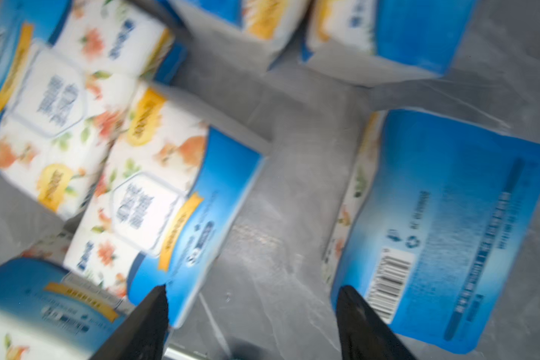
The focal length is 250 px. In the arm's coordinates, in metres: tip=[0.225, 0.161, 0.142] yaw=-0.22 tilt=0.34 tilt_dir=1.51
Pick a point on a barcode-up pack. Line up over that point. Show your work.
Barcode-up pack: pixel (447, 227)
Where the gripper would land: (262, 197)
Gap right in the picture ≈ 0.111 m
Gap up in the picture ≈ 0.005 m (measured in the arm's xy plane; from this camera angle, the point appears below the landing spot)
Picture right, in the arm's axes = (cos(yaw), sin(yaw)) = (cos(-0.22), sin(-0.22)) = (0.976, -0.218)
Picture up, in the arm's axes = (-sin(yaw), cos(yaw)) = (0.218, 0.976)
Move = gap right · picture right + gap up · picture up = 0.111 · (0.976, -0.218) + 0.005 · (0.218, 0.976) = (0.109, -0.019) m
Goal = tip + move = (0.225, 0.161) + (0.109, -0.019) = (0.334, 0.142) m
Length of the move = √(0.109² + (-0.019)²) = 0.111 m
Lined up to begin with (within 0.02 m)? 0.111 ≥ 0.02, so no
